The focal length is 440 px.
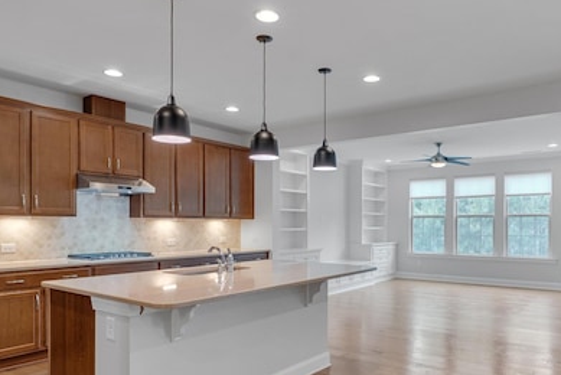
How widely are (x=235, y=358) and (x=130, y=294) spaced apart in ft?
3.38

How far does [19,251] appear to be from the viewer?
189 inches

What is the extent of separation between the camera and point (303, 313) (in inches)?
146

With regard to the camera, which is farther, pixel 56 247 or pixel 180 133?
pixel 56 247

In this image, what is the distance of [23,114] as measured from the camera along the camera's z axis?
459cm

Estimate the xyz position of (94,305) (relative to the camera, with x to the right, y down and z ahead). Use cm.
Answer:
(-109, 70, 264)

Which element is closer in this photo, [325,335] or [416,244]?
[325,335]

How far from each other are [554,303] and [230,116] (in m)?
5.92

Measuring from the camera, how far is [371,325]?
546 centimetres

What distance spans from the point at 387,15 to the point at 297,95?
6.66ft

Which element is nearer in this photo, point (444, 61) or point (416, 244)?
point (444, 61)

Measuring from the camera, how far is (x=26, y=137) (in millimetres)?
4596

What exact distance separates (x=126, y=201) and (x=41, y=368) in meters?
2.18

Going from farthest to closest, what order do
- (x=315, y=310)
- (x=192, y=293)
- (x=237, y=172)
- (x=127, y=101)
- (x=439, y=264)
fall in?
(x=439, y=264) > (x=237, y=172) > (x=127, y=101) > (x=315, y=310) > (x=192, y=293)

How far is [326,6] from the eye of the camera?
2.99 m

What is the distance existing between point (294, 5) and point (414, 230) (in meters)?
8.22

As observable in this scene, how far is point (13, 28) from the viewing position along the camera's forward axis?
354 centimetres

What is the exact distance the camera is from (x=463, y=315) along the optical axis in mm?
5948

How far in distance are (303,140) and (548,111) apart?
3.21 m

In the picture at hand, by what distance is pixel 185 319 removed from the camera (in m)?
2.65

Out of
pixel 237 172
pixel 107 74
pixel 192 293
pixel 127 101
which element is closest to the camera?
pixel 192 293

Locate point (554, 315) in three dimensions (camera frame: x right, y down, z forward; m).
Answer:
(3.95, 1.83, 5.80)

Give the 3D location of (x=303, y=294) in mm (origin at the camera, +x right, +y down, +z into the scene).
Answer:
(205, 927, 3682)
